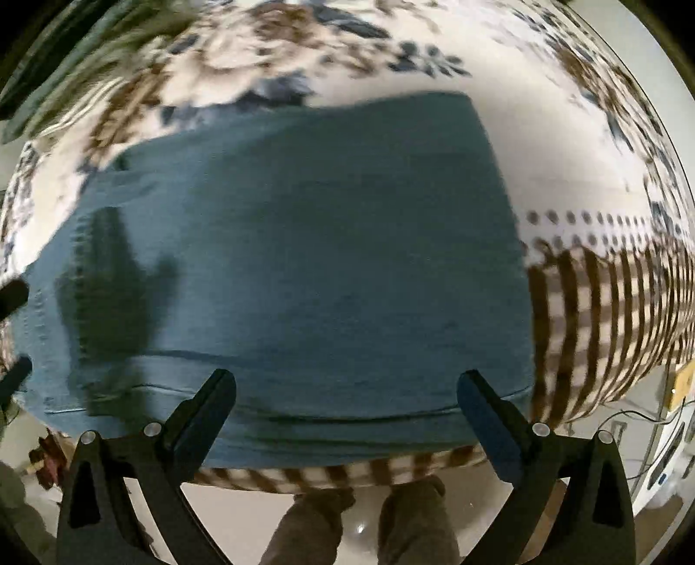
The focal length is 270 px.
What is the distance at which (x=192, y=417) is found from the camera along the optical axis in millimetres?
72

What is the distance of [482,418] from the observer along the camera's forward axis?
0.083 m

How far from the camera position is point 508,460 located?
0.190 ft

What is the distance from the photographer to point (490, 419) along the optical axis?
7.6 centimetres
